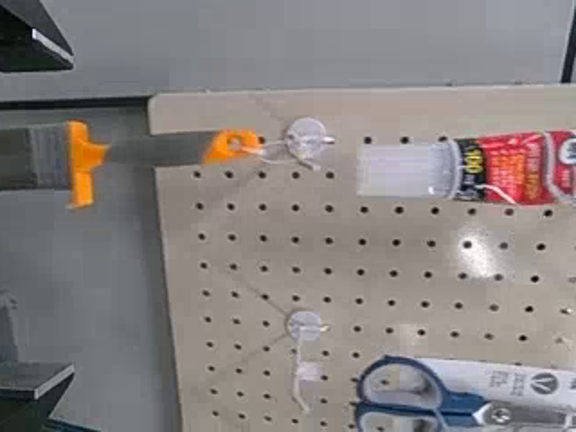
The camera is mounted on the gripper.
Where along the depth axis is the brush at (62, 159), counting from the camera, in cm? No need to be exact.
~28 cm
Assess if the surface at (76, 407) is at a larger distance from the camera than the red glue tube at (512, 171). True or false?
true
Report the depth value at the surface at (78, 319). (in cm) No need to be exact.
~43 cm
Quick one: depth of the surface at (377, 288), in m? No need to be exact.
~0.36 m
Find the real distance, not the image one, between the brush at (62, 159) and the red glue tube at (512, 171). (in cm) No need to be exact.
~30 cm
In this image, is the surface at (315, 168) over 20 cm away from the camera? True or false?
true
